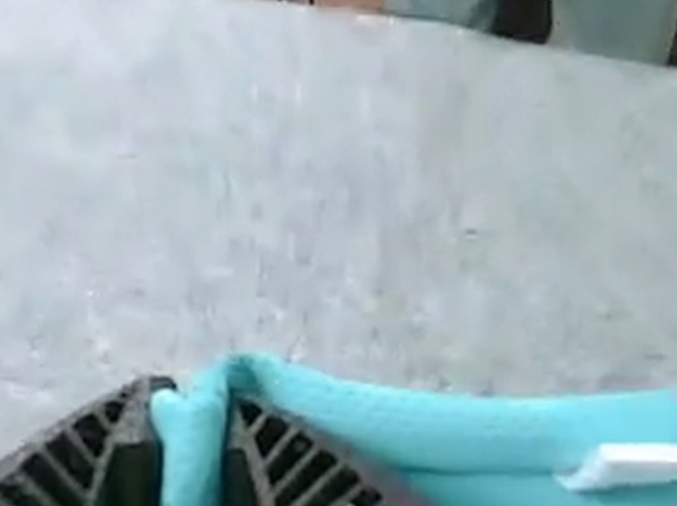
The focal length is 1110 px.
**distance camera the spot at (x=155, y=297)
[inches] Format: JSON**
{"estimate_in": 16.0}

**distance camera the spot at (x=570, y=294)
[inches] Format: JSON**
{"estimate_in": 15.8}

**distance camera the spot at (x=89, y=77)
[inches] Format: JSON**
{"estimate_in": 18.9}

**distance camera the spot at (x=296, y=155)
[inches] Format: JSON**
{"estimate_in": 17.6}

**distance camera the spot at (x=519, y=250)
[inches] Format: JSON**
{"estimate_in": 16.3}

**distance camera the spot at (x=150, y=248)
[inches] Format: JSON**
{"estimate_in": 16.6}

